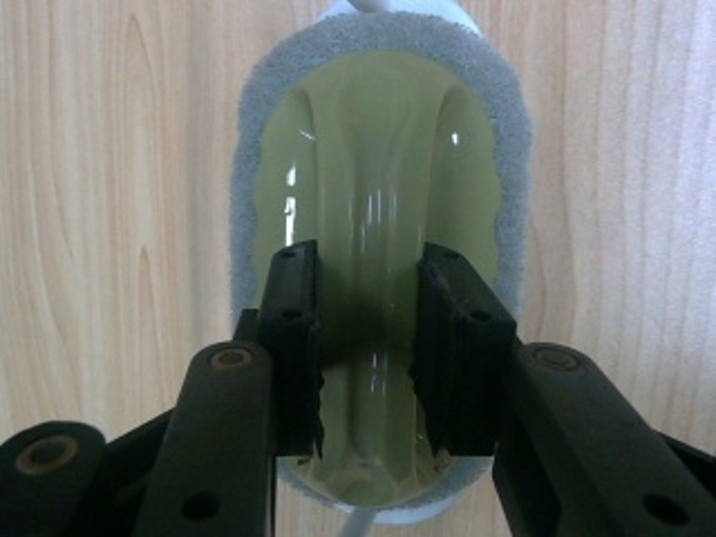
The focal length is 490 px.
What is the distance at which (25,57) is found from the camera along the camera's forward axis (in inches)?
8.46

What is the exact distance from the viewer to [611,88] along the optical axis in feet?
0.48

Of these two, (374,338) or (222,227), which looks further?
(222,227)

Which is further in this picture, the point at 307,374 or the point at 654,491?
the point at 307,374

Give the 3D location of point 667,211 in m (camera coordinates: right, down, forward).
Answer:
(0.089, -0.016, 0.147)

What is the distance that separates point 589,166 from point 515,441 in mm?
106

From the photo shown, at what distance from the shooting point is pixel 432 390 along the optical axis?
3.45 inches

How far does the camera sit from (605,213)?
0.498 ft

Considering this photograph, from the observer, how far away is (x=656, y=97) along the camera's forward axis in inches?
5.64

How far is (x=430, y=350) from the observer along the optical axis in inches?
3.54

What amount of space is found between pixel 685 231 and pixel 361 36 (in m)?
0.11

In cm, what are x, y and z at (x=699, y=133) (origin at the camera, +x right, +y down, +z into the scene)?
(9.4, -3.8, 14.1)

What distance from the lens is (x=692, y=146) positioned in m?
0.14

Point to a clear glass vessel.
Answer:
[379, 168]

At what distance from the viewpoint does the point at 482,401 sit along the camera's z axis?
8.0cm

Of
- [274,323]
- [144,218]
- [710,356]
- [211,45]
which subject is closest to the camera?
[274,323]

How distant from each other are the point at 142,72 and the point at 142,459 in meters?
0.18

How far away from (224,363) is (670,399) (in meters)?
0.14
